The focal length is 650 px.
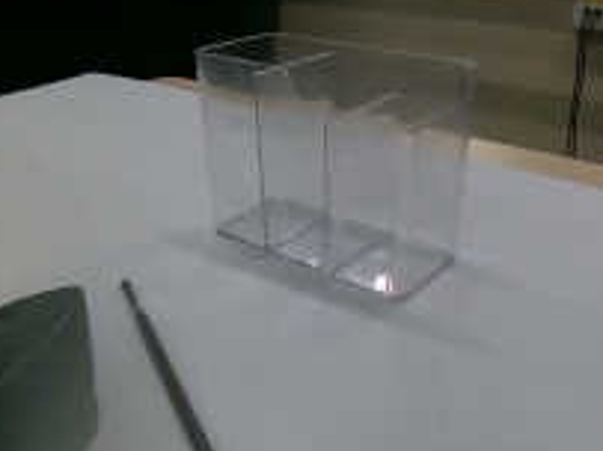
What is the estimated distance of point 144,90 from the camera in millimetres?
642

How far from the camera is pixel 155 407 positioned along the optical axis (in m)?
0.24

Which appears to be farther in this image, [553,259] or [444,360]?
[553,259]

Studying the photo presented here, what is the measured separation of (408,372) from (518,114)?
1398 millimetres

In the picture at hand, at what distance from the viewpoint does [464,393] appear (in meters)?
0.24

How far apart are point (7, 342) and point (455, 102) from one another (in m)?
0.26

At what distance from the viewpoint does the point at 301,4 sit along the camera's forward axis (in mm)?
1762

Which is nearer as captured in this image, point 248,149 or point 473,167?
point 248,149

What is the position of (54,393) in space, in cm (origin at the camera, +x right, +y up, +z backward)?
(-2.9, -2.0, -7.6)

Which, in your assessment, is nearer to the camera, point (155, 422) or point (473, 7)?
point (155, 422)

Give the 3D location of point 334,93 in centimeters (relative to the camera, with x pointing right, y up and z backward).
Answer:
(1.8, 7.0, -34.7)

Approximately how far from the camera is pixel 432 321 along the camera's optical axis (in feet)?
0.94

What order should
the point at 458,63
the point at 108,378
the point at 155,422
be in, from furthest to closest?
the point at 458,63, the point at 108,378, the point at 155,422

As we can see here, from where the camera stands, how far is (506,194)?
1.324 feet

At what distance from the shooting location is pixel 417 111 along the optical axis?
31.4cm

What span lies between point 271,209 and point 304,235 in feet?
0.07

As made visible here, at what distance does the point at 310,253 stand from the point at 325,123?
0.07 m

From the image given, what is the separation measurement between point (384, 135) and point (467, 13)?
1.37 m

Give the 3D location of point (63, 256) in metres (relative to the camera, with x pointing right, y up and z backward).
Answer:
(-0.125, -0.017, -0.350)

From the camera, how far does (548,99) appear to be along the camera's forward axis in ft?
4.84

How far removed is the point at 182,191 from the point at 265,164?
119 millimetres

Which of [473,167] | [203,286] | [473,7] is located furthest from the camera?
[473,7]

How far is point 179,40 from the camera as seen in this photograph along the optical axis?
4.072 ft
